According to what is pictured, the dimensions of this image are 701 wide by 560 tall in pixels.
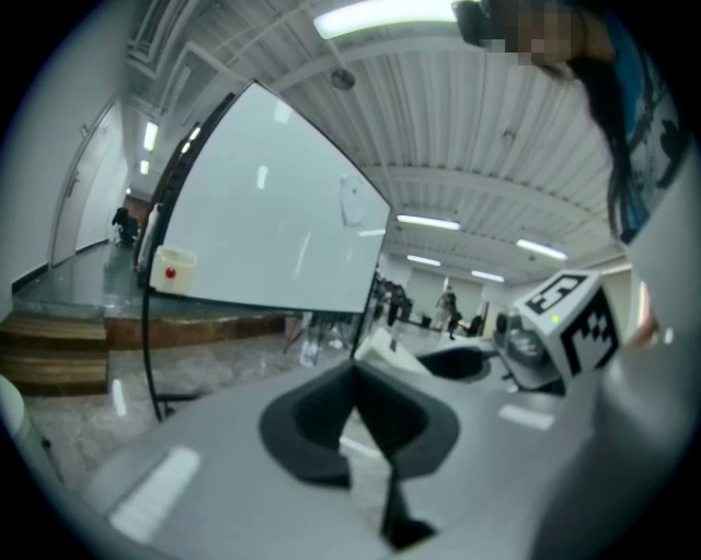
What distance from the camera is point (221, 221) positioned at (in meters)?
0.477

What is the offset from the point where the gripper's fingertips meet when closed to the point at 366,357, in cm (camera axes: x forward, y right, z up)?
(2.2, 0.3, -1.2)

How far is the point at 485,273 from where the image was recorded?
3.948m

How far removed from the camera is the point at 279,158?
0.570 metres

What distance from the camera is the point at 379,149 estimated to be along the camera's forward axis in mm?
1845

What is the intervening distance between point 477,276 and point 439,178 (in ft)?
11.404

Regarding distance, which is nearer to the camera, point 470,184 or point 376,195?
point 376,195

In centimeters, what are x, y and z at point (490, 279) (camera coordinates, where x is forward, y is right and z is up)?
(413.5, 411.8, 1.3)

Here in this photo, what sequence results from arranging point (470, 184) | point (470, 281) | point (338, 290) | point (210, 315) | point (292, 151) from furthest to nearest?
point (470, 281) → point (470, 184) → point (210, 315) → point (338, 290) → point (292, 151)

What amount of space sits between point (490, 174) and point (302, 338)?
360.6 centimetres

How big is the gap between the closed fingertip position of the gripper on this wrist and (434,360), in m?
0.109

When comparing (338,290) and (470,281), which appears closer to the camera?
(338,290)

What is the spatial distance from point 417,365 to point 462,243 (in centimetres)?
489.3

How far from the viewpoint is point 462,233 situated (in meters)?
3.496

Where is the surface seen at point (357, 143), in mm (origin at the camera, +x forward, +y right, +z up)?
(2006, 68, 1988)

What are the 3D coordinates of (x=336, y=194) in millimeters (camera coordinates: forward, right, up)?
(843, -88, 471)

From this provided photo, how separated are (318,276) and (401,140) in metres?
2.118

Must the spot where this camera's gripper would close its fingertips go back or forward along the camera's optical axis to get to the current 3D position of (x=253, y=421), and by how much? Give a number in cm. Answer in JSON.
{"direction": "back", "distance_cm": 6.8}

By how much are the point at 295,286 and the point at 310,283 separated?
0.089 meters

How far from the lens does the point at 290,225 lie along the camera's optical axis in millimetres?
689

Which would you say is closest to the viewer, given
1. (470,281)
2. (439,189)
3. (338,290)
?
(338,290)

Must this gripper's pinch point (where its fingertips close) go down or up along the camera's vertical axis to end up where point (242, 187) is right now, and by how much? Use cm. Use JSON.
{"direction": "up", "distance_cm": 39.7}

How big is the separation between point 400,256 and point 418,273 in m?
0.760

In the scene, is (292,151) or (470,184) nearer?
(292,151)

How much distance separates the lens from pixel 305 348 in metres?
2.085

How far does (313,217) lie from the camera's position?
2.522 feet

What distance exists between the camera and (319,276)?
0.870m
